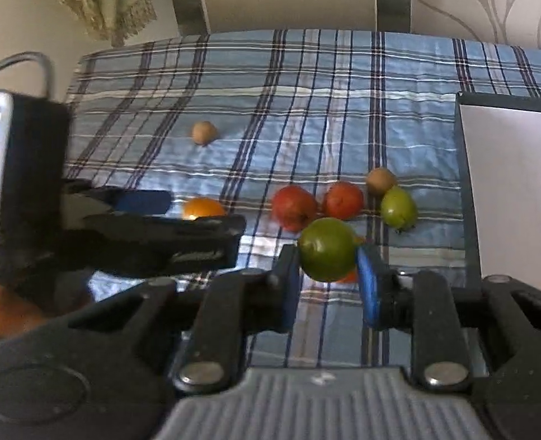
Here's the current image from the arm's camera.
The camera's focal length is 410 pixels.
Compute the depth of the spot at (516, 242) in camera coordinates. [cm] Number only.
27.1
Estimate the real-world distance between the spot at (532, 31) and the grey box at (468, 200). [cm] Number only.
49.2
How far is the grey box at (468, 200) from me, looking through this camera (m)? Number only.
0.268
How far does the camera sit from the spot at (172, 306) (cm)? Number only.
8.8
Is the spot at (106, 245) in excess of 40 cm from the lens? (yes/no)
No.
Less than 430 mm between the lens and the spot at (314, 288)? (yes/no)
Yes.
